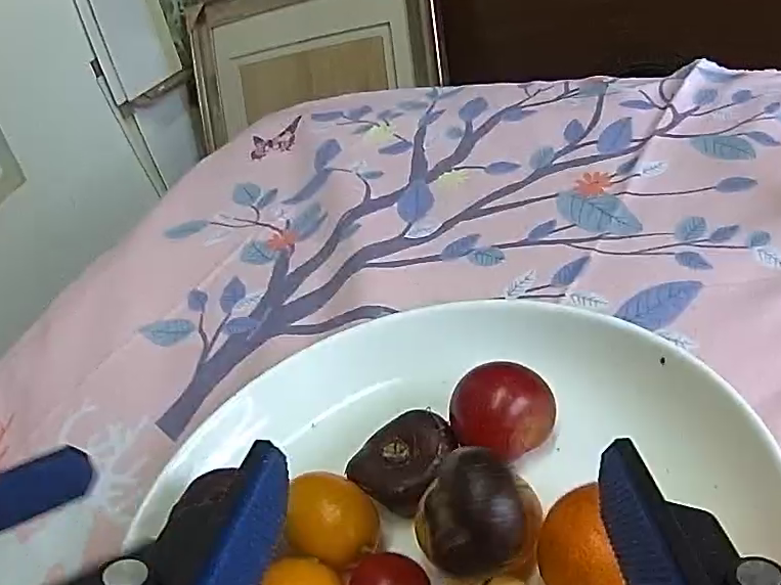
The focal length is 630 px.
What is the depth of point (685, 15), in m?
0.947
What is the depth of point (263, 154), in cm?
60.2
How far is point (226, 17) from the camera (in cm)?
129.1
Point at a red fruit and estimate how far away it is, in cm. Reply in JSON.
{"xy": [502, 409], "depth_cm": 23.2}
